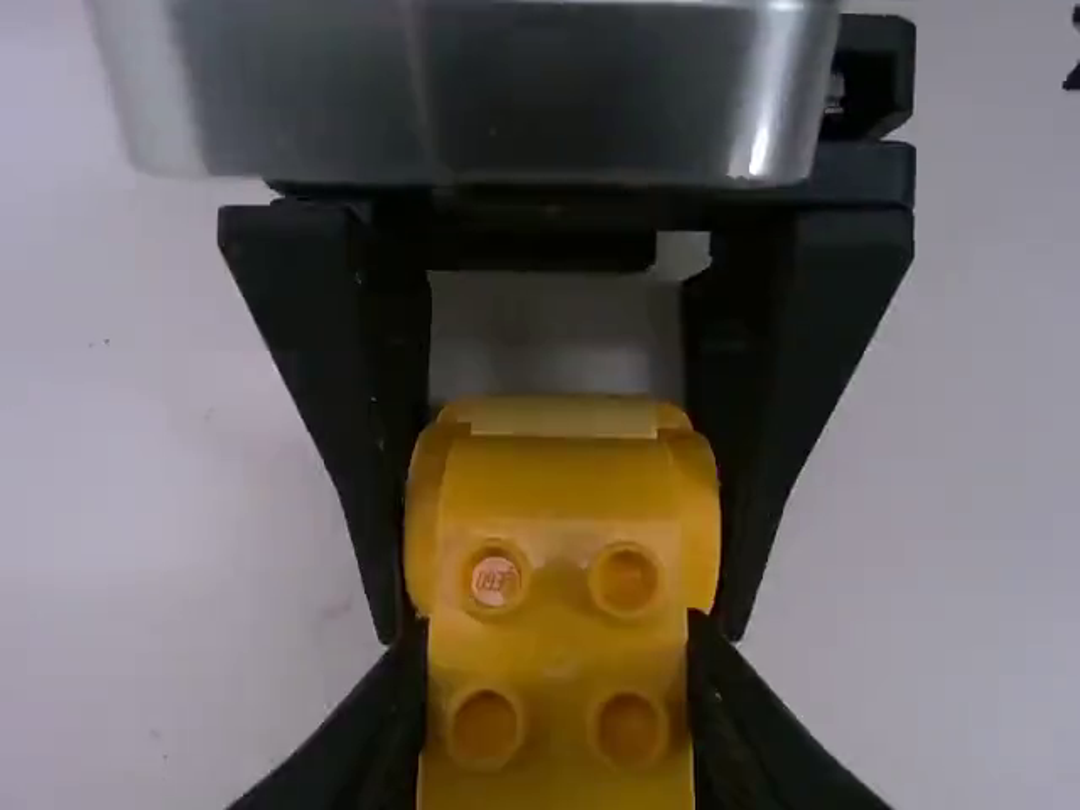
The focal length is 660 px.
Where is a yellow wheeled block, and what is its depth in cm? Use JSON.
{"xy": [564, 513], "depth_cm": 8.7}
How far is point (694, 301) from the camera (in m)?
0.149
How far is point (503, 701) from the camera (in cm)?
7.8
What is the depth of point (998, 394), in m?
0.151
